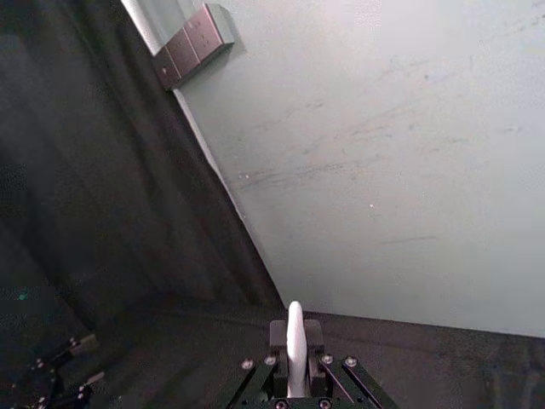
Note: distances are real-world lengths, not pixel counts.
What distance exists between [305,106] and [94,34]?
585mm

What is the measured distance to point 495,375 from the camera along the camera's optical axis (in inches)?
11.84

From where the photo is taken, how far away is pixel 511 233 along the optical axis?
585 millimetres

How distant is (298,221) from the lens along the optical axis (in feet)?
2.900

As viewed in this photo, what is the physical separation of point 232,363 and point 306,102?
51.6 cm

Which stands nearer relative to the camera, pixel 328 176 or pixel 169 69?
pixel 328 176

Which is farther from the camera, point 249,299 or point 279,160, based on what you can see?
point 249,299

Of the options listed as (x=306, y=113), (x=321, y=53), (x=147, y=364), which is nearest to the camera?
(x=147, y=364)

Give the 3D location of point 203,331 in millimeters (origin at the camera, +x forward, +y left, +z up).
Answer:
(608, 125, -229)

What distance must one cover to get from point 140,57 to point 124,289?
62.7 centimetres

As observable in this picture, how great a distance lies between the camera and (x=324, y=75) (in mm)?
659

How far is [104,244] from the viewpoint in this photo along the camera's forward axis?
0.885 meters

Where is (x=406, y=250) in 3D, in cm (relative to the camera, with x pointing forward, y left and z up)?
(72.7, -29.3, -9.7)

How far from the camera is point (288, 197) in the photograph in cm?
86.5

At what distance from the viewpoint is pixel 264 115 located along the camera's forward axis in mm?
791

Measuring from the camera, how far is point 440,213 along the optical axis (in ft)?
2.116

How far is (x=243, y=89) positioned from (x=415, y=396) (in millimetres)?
690

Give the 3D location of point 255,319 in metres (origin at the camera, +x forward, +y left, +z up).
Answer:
(0.560, 0.027, -0.192)

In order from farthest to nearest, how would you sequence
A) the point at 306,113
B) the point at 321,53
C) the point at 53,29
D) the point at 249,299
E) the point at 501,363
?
1. the point at 249,299
2. the point at 53,29
3. the point at 306,113
4. the point at 321,53
5. the point at 501,363

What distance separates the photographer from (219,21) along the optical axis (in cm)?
71.8

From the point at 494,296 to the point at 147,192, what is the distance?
85.5cm

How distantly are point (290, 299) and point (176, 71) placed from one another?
73.5 cm

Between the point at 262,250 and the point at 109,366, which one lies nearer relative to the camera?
the point at 109,366
